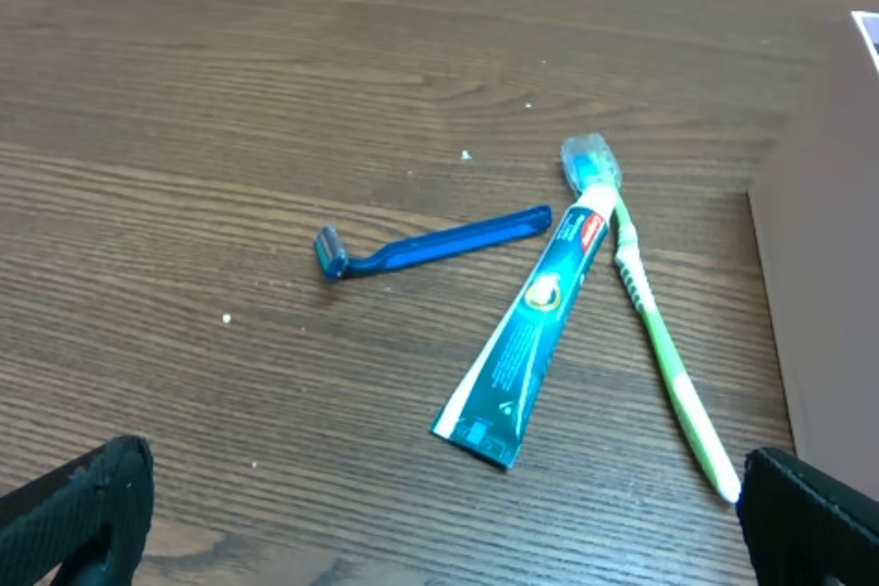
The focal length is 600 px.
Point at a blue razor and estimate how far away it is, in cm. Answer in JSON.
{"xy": [435, 246], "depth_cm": 28.1}
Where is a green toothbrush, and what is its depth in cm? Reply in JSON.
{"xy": [590, 163], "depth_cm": 31.1}
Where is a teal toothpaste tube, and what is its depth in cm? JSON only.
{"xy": [483, 417], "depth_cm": 22.4}
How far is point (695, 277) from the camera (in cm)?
28.5
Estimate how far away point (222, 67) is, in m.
0.38
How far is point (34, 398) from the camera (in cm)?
22.8
